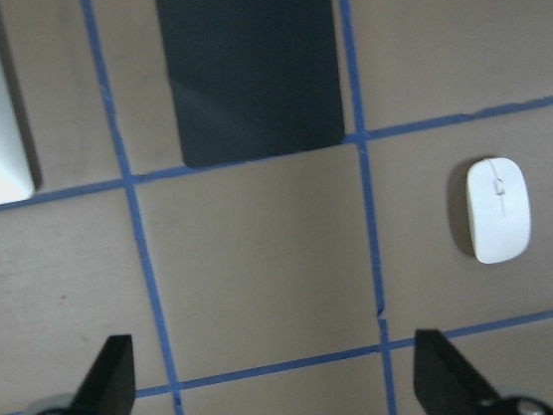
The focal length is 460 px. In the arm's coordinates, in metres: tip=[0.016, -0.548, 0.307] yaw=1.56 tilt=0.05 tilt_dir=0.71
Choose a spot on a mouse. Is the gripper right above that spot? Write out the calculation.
Mouse: pixel (498, 206)
Spot straight below the gripper: (239, 188)
Offset right in the image: about 0.259 m
Offset up in the image: about -0.023 m
Image right, in the arm's axes = (cos(yaw), sin(yaw)) = (cos(1.56), sin(1.56)) = (0.011, 1.000)
Image up, in the arm's axes = (-sin(yaw), cos(yaw)) = (-1.000, 0.011)
Move = offset right * image right + offset up * image up = 0.259 * (0.011, 1.000) + (-0.023) * (-1.000, 0.011) = (0.026, 0.259) m
New position = tip + move = (0.016, -0.548) + (0.026, 0.259) = (0.042, -0.289) m
Distance to move = sqrt(0.026^2 + 0.259^2) = 0.260 m
Lined up (within 0.02 m)? 0.260 >= 0.02, so no
